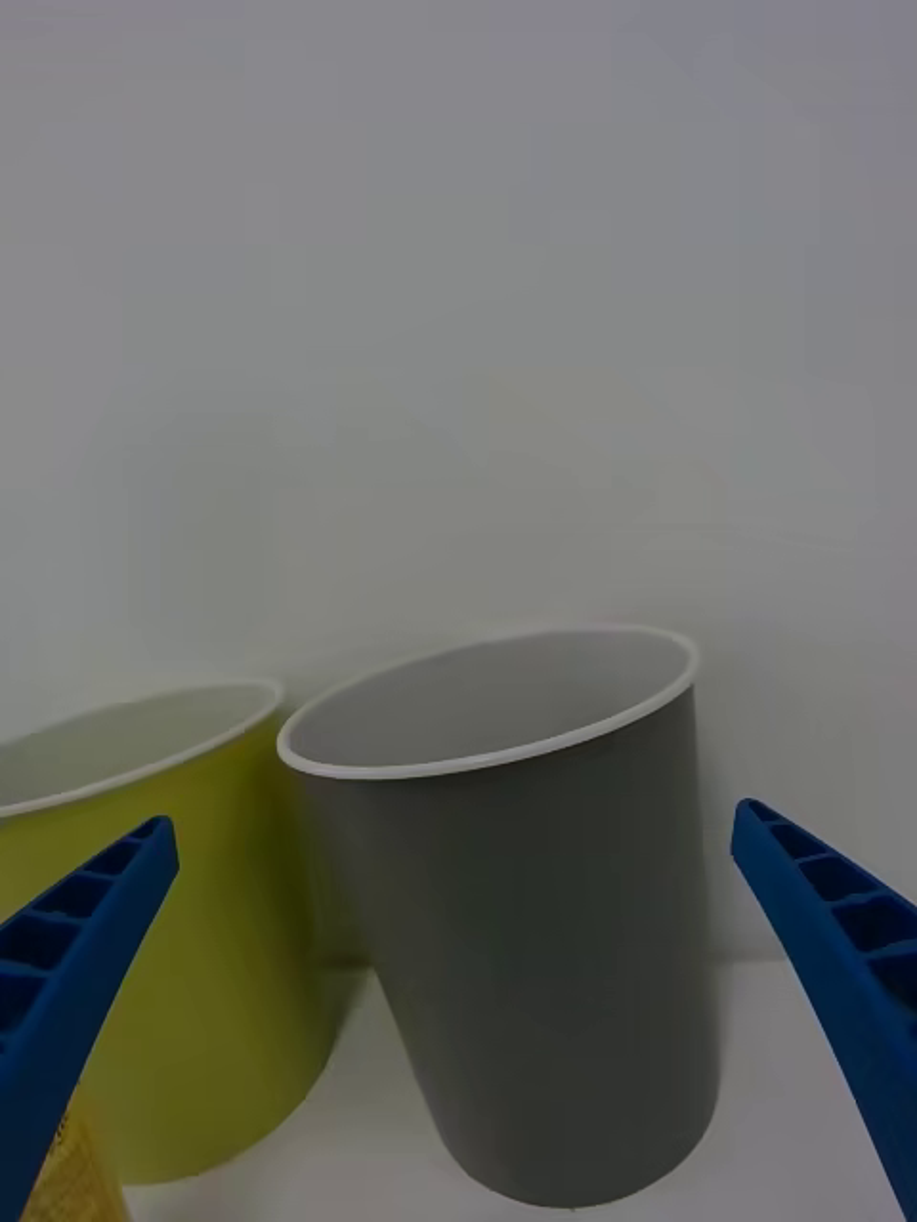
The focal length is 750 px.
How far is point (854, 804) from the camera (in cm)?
44.6
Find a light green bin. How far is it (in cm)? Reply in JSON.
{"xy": [230, 953], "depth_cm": 39.7}
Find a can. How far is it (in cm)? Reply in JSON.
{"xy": [88, 1169], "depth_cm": 25.9}
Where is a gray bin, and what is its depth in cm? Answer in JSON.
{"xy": [554, 953], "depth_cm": 31.0}
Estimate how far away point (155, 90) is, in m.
0.455
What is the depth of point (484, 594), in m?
0.472
